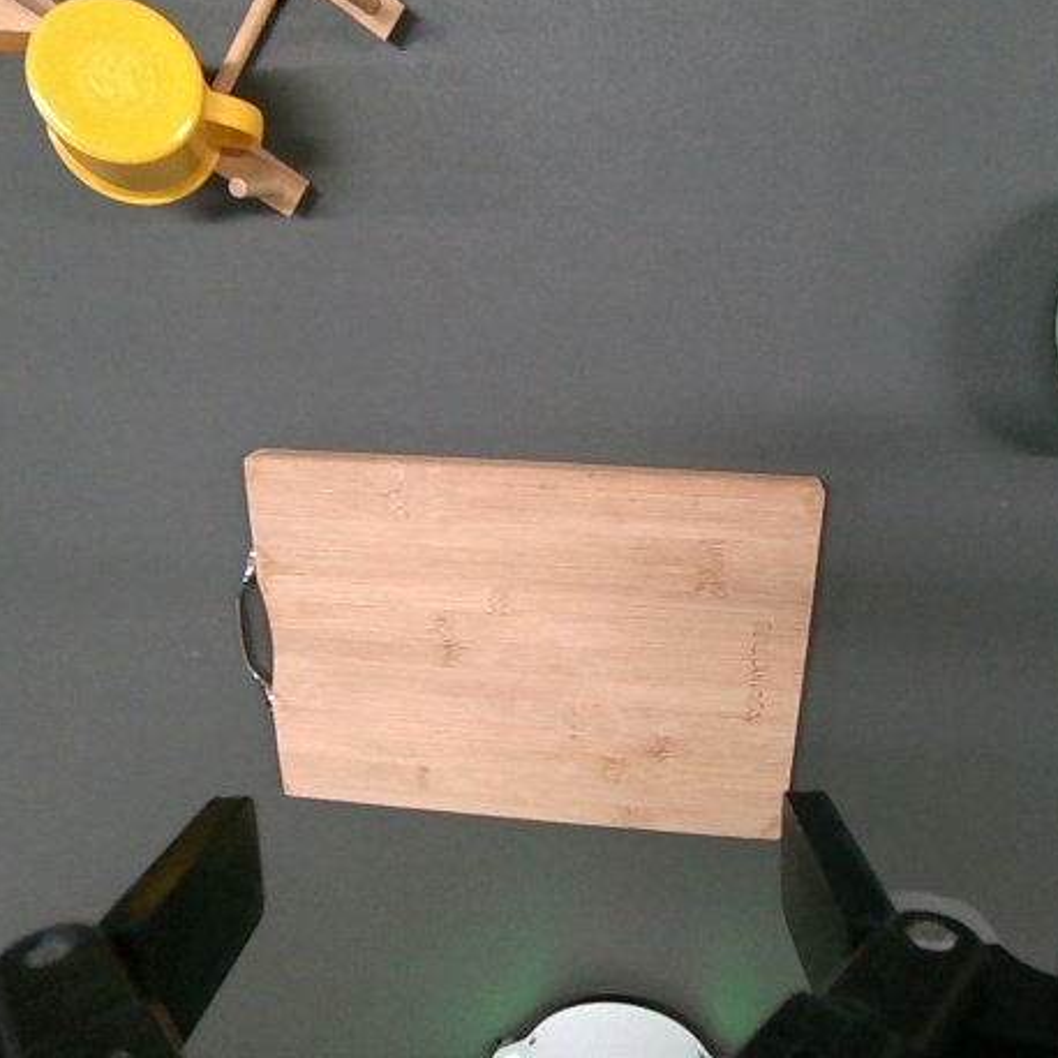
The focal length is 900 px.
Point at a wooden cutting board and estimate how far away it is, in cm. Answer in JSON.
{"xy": [564, 643], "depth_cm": 53.5}
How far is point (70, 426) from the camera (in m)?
0.53
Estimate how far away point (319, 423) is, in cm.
51.6
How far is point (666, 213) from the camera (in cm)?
45.8
